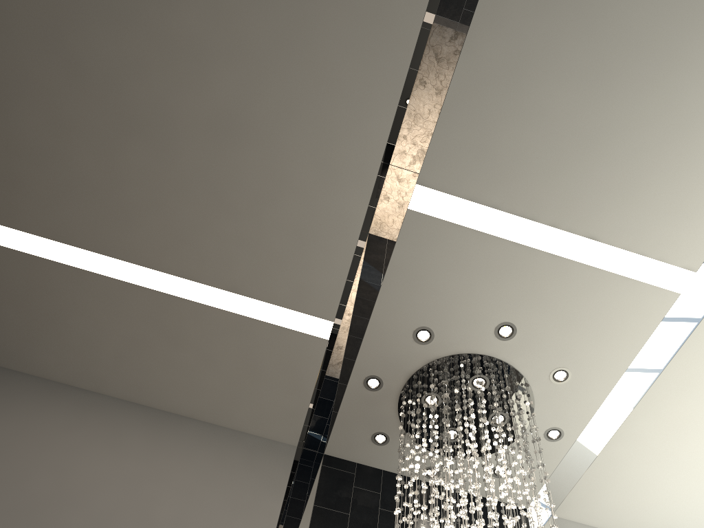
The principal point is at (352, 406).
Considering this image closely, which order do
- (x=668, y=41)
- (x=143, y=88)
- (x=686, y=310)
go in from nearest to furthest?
(x=668, y=41) < (x=143, y=88) < (x=686, y=310)

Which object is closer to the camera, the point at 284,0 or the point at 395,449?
the point at 284,0

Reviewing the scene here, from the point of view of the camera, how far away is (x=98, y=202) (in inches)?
191

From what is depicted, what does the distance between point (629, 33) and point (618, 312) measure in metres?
2.05

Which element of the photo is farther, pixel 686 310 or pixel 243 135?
pixel 686 310

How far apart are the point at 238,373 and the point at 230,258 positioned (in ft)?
3.97

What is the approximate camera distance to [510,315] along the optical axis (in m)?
5.10

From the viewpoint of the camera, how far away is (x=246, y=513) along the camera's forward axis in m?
5.51

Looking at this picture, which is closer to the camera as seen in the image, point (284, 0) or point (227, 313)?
point (284, 0)

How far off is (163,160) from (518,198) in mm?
2724

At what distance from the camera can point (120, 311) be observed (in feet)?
18.0

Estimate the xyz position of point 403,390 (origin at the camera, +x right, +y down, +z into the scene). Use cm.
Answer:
(49, -16, 571)

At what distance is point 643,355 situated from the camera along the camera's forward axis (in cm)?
521

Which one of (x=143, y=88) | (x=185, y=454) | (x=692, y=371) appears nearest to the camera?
(x=143, y=88)

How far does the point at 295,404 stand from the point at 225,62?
3026mm

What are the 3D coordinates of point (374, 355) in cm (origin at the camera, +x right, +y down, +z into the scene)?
(21, -47, 550)

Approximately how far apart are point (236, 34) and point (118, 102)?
1031mm

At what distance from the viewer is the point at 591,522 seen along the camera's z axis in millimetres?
6606

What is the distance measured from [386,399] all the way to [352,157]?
2298mm

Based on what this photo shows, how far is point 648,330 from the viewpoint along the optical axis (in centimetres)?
505

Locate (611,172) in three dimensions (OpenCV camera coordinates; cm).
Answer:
(188, -169, 429)

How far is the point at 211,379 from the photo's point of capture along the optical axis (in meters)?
5.88

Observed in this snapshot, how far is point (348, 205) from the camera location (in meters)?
4.64
